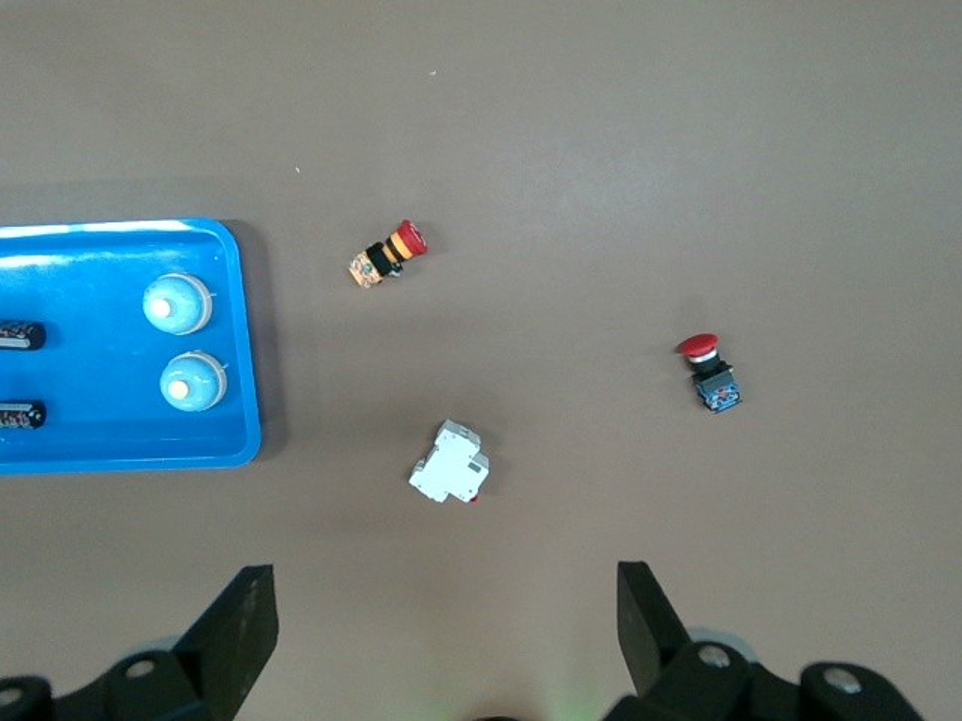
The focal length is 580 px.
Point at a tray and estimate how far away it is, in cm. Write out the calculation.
Pixel: (78, 278)
Opposite edges: (124, 222), (131, 469)
Span in pixels = √((131 - 124)² + (469 - 222)²) = 247 px
Physical span ≈ 25.8 cm
Depth = focal length · physical span / span in pixels = 580 · 25.8 / 247 = 60.6 cm
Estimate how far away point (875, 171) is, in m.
0.581
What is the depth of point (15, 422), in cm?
61.6
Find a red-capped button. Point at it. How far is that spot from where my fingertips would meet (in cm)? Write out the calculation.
Where the fingertips would meet: at (446, 574), depth ≈ 16.4 cm
Red-capped button: at (702, 344), depth ≈ 59.5 cm
Ahead = object depth - fingertip depth = 59.5 - 16.4 = 43.1 cm
Right of the fingertips ≈ 23.4 cm
Down from the fingertips ≈ -7.9 cm
Total distance = √(ahead² + right² + down²) = √(43.1² + 23.4² + (-7.9)²) = 49.7 cm
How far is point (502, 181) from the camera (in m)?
0.591
